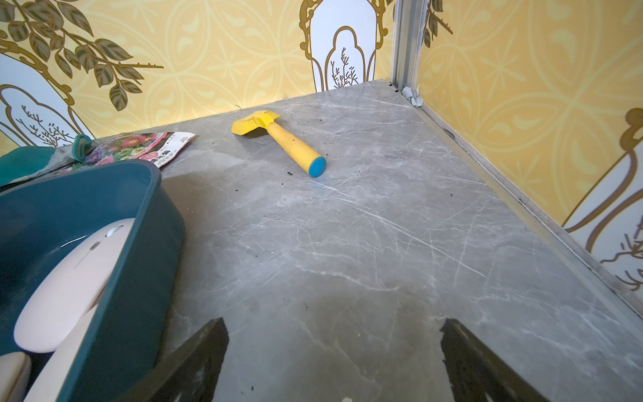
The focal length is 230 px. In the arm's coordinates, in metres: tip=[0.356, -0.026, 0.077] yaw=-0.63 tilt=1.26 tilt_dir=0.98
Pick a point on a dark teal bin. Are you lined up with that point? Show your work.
Dark teal bin: pixel (112, 187)
Where the gripper would land if lowered vertically: (337, 370)
Error right in the picture ≈ -0.210 m
Error up in the picture ≈ 0.129 m
Picture right, in the arm's axes = (cos(yaw), sin(yaw)) = (cos(-0.63), sin(-0.63)) = (0.808, -0.589)
Picture up, in the arm's axes = (-sin(yaw), cos(yaw)) = (0.589, 0.808)
Move = error right × picture right + error up × picture up = -0.210 × (0.808, -0.589) + 0.129 × (0.589, 0.808) = (-0.094, 0.228) m
Goal = tip + move = (0.356, -0.026) + (-0.094, 0.228) = (0.262, 0.202) m
Distance to move = √((-0.094)² + 0.228²) = 0.247 m
Lined up (within 0.02 m)? 0.247 ≥ 0.02, so no
